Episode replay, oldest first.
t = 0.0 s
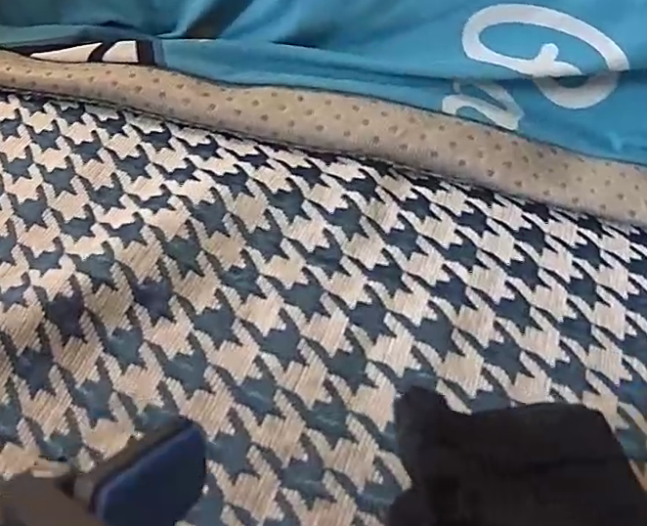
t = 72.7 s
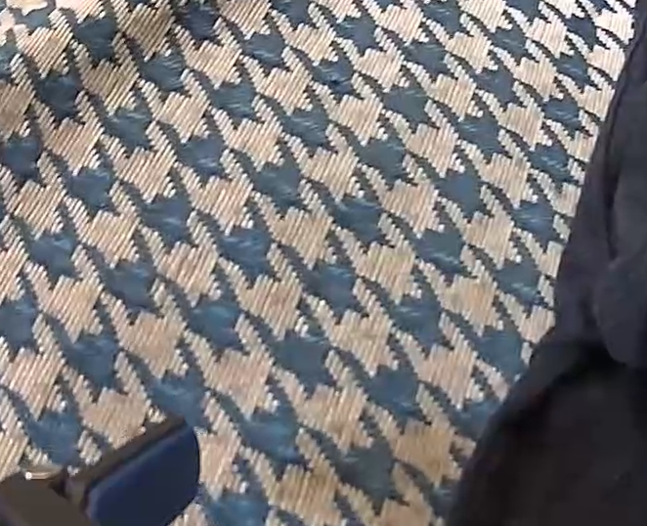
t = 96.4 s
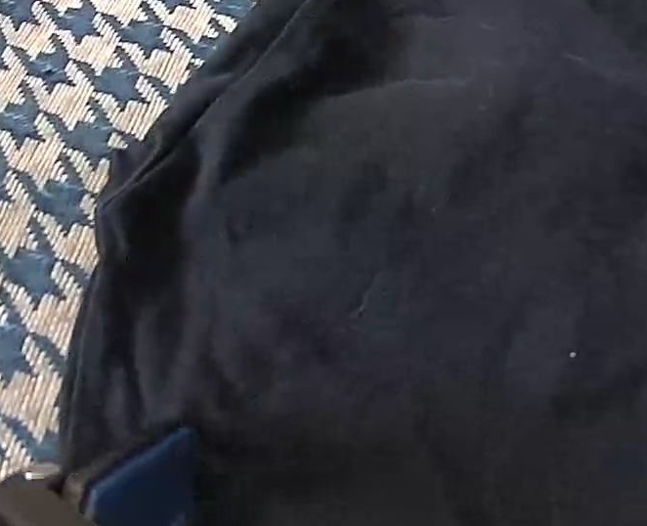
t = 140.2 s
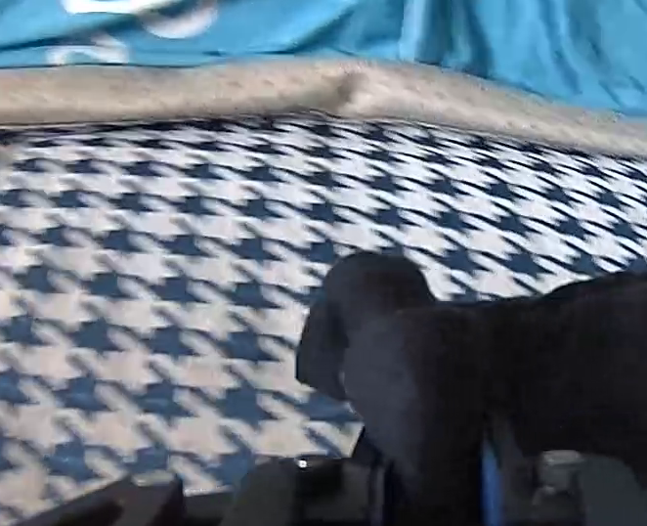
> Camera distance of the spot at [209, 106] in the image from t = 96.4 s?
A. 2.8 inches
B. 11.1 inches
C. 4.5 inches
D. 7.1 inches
D. 7.1 inches
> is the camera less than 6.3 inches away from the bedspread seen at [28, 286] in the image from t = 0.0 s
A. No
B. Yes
A. No
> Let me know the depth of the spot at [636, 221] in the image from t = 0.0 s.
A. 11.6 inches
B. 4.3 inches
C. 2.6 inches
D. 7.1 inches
A. 11.6 inches
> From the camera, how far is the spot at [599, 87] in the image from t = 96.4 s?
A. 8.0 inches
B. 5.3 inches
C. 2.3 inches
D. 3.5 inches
A. 8.0 inches
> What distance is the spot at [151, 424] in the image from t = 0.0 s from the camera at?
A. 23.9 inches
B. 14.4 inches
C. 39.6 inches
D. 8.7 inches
D. 8.7 inches
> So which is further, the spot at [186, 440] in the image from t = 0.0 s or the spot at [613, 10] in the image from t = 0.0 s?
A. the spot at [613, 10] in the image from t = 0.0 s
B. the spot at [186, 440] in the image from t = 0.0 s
A. the spot at [613, 10] in the image from t = 0.0 s
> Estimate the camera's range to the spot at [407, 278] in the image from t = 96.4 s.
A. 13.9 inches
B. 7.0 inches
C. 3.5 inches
B. 7.0 inches
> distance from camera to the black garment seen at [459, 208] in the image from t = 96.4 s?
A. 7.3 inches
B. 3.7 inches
A. 7.3 inches
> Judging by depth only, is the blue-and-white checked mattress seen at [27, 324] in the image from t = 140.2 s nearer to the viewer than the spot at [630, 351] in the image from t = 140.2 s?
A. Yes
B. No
B. No
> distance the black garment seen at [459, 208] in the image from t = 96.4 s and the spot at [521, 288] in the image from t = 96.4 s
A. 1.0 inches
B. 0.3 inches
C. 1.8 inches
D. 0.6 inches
A. 1.0 inches
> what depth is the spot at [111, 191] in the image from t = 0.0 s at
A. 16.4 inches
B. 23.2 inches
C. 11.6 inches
C. 11.6 inches
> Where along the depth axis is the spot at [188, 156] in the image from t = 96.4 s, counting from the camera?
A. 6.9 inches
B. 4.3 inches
A. 6.9 inches
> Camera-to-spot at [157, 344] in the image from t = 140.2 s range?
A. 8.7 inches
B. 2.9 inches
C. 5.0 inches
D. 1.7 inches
A. 8.7 inches
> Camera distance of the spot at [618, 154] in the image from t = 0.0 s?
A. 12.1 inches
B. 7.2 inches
A. 12.1 inches
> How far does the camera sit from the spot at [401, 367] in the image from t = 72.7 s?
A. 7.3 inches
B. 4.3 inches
A. 7.3 inches
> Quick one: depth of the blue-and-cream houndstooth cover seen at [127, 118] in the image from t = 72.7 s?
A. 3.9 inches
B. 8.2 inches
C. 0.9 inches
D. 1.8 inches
B. 8.2 inches
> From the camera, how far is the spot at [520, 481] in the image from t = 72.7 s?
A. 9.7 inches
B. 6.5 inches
B. 6.5 inches
